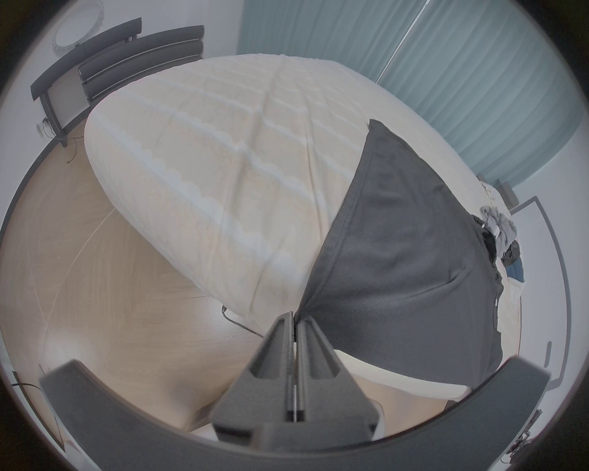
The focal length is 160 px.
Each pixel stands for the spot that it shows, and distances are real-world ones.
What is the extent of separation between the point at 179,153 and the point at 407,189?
0.313 metres

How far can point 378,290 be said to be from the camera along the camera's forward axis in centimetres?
13.0

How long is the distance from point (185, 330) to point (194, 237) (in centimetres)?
47.7

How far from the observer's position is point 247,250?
125 mm

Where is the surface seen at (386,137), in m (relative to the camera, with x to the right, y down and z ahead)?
(0.188, -0.198, 0.263)

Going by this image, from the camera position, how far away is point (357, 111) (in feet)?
0.991

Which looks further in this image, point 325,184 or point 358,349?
point 325,184

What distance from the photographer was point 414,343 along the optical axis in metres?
0.127

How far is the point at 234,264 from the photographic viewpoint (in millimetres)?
121

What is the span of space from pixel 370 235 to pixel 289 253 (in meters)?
0.088

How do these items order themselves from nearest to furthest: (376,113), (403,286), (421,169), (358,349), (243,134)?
(358,349) → (403,286) → (243,134) → (421,169) → (376,113)

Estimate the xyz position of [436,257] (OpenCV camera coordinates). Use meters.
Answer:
(0.186, 0.029, 0.164)

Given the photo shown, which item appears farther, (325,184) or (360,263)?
(325,184)

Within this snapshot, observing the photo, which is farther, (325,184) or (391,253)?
(325,184)

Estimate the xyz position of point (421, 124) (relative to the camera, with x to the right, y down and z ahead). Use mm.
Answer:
(680, -585, 587)

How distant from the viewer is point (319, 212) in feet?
0.499

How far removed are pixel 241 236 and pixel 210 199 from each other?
1.80 inches

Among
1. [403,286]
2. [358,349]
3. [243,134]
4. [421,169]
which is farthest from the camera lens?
[421,169]

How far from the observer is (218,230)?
0.407 ft

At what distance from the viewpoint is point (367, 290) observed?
0.418 ft

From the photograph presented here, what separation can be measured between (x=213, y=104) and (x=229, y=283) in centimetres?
25.1

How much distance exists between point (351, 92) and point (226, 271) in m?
0.591

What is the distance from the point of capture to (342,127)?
0.785 ft
